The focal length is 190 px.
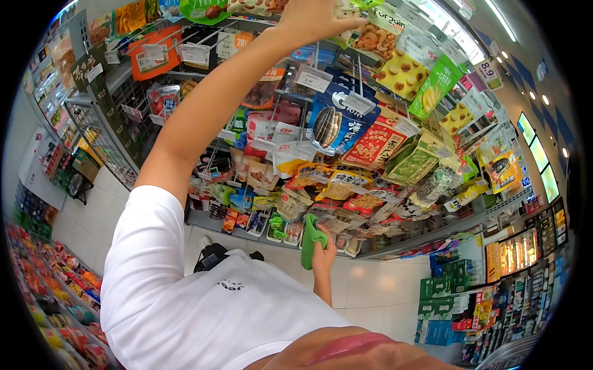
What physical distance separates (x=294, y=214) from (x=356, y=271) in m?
1.10

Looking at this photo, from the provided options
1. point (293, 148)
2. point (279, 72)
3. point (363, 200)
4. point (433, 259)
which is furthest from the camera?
point (433, 259)

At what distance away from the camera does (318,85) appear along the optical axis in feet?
1.00

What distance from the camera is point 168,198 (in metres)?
0.19

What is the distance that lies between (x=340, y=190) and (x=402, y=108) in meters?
0.44

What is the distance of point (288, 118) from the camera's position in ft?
2.05

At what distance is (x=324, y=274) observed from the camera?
0.46m

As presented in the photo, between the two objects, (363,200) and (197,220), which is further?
(197,220)

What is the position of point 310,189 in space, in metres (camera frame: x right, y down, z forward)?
(0.088, 0.011, 0.862)

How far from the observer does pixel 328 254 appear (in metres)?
0.48

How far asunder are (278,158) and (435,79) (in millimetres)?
530

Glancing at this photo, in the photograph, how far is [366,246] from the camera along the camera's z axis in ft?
5.16

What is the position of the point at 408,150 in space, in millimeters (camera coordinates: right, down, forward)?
(345, -107, 475)

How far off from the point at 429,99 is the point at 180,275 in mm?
606

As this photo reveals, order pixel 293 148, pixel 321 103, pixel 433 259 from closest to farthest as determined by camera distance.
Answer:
pixel 321 103 → pixel 293 148 → pixel 433 259

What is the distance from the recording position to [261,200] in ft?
3.65

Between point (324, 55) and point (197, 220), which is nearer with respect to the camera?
point (324, 55)

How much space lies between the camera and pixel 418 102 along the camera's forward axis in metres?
0.35

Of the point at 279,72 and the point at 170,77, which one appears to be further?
the point at 170,77

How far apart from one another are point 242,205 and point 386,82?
1.01 meters

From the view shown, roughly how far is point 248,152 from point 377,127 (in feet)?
1.59

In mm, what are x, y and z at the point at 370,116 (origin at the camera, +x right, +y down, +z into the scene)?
(185, -166, 396)

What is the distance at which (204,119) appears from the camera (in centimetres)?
22.1
